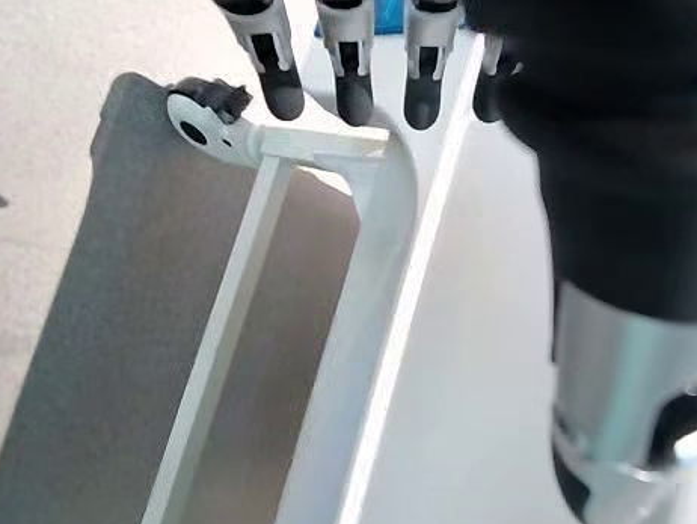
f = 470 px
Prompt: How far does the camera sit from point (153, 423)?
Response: approx. 69.3 cm

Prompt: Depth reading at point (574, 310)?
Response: approx. 6.7 cm

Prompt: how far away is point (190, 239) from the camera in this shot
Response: approx. 68.7 cm

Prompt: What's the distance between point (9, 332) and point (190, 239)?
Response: approx. 22.4 cm

